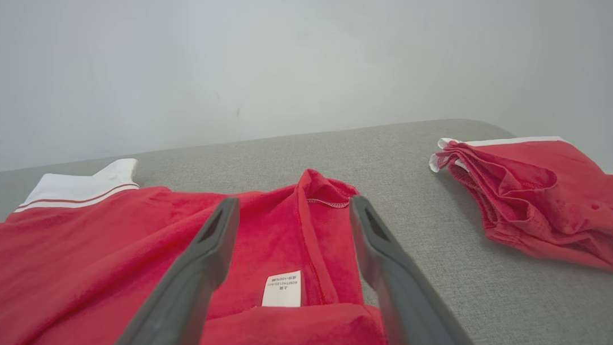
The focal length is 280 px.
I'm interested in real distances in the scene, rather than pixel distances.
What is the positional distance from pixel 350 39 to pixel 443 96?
218 mm

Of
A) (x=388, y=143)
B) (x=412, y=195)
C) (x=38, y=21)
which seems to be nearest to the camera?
(x=412, y=195)

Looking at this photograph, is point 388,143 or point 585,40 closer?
point 388,143

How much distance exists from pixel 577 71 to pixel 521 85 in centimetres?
11.0

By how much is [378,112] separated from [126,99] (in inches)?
19.93

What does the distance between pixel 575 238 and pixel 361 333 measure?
170 millimetres

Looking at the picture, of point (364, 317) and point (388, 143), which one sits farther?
point (388, 143)

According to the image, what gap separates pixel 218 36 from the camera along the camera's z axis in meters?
0.494

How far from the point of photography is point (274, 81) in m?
0.537

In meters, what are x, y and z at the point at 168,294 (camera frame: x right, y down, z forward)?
(-0.034, 0.030, 0.066)

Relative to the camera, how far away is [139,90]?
0.538m

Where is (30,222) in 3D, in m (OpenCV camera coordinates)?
(-0.279, 0.050, 0.267)

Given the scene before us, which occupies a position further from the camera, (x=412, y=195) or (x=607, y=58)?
(x=607, y=58)

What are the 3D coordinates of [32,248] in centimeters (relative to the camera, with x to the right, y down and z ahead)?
(-25.8, 7.2, 24.8)

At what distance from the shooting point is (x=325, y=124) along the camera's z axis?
58.1 cm

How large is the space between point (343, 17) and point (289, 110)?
0.193m

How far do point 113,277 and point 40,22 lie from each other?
55.6cm

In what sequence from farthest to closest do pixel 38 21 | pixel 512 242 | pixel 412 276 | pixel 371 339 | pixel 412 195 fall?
pixel 38 21, pixel 412 195, pixel 512 242, pixel 371 339, pixel 412 276

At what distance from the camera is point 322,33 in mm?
495

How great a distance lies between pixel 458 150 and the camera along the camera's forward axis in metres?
0.256

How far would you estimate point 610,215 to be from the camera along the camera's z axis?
0.184 metres

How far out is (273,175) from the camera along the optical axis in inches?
12.88

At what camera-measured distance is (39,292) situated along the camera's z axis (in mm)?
206
